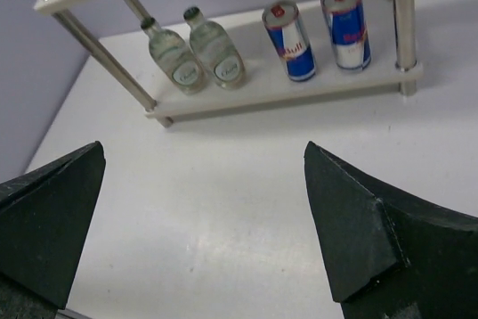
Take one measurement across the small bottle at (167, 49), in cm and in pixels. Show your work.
Physical size ≈ 16.5 cm
Edges: (146, 18), (197, 91)
Size in pixels = √((197 - 146)² + (91 - 18)²) = 89 px
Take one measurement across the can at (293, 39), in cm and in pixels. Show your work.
Physical size ≈ 5.0 cm
Edges: (274, 46), (307, 35)
Size in pixels = √((307 - 274)² + (46 - 35)²) = 35 px
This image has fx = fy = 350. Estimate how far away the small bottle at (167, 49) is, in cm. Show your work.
Depth = focal length × physical size / size in pixels = 350 × 16.5 / 89 = 64.9 cm
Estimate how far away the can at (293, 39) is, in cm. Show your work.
Depth = focal length × physical size / size in pixels = 350 × 5.0 / 35 = 50.0 cm
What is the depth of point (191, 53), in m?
0.628
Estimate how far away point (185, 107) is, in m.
0.668
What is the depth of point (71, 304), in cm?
61.0
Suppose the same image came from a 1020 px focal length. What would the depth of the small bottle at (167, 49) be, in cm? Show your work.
Depth = focal length × physical size / size in pixels = 1020 × 16.5 / 89 = 189.1 cm
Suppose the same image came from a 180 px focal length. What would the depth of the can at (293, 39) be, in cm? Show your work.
Depth = focal length × physical size / size in pixels = 180 × 5.0 / 35 = 25.7 cm
